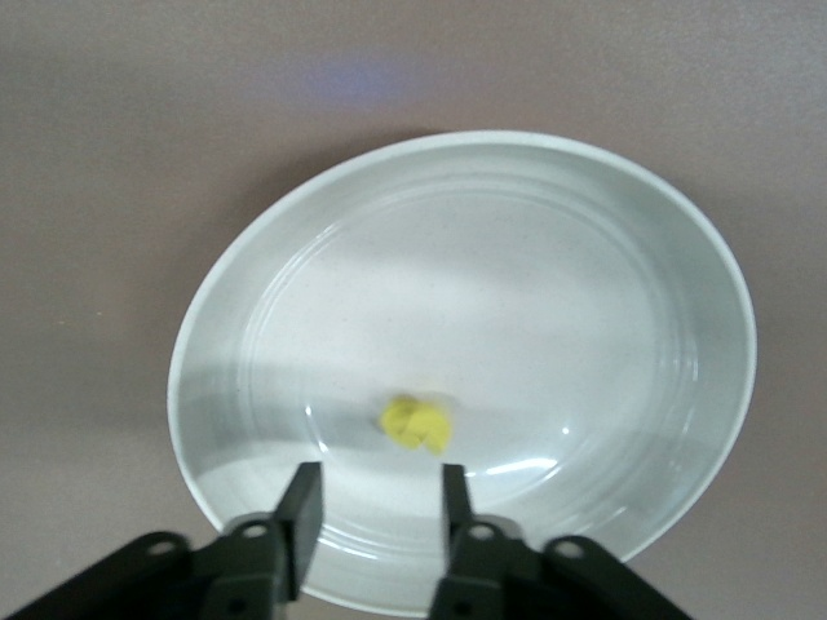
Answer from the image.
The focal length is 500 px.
the yellow letter at [418, 423], width
(a) 20 mm
(b) 41 mm
=> (a) 20 mm
What's the real length of the yellow letter at [418, 423], longest dimension?
(a) 60 mm
(b) 28 mm
=> (b) 28 mm
Along the viewing direction, how far away is the beige plate at [622, 257]?
(a) 607 mm
(b) 317 mm
(c) 165 mm
=> (c) 165 mm
